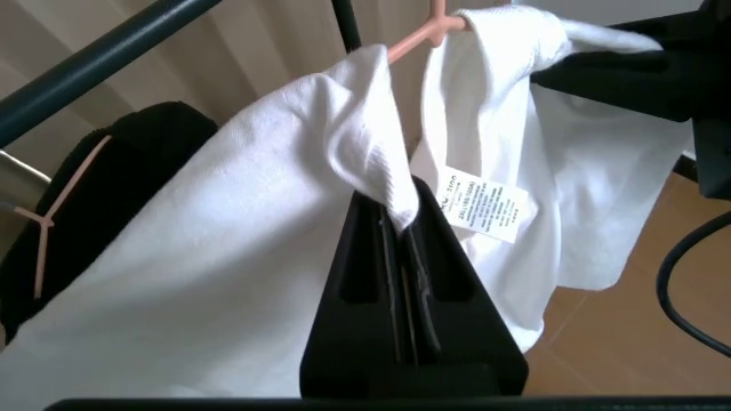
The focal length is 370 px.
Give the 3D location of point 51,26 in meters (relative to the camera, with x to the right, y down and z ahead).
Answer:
(-0.396, -0.230, 0.470)

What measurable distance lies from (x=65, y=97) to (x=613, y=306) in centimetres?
132.9

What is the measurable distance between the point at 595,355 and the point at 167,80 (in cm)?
125.8

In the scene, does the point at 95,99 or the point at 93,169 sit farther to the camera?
the point at 95,99

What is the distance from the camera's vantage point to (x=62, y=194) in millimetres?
329

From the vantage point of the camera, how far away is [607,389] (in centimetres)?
99.9

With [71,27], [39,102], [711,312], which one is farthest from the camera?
[711,312]

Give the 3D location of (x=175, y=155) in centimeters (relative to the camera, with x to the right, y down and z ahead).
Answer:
(-21.8, -5.9, 43.2)

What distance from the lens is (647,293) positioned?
1.080m

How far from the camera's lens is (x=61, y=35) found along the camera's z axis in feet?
1.585

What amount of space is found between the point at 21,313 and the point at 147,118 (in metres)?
0.233

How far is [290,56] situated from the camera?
774 millimetres

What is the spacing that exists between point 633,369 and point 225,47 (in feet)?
4.205

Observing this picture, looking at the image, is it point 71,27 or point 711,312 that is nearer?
point 71,27

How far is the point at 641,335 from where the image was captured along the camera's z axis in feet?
3.401

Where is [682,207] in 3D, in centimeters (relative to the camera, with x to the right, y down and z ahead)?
(102.5, 0.5, 116.2)

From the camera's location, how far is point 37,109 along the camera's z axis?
25.0cm

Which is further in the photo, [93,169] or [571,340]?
[571,340]

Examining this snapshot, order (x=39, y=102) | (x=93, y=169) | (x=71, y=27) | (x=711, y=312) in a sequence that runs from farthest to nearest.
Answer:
1. (x=711, y=312)
2. (x=71, y=27)
3. (x=93, y=169)
4. (x=39, y=102)

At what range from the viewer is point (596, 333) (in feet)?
3.507

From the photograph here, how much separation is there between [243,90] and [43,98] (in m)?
0.516

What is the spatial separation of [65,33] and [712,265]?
1.583 metres

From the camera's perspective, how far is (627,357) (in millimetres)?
1020
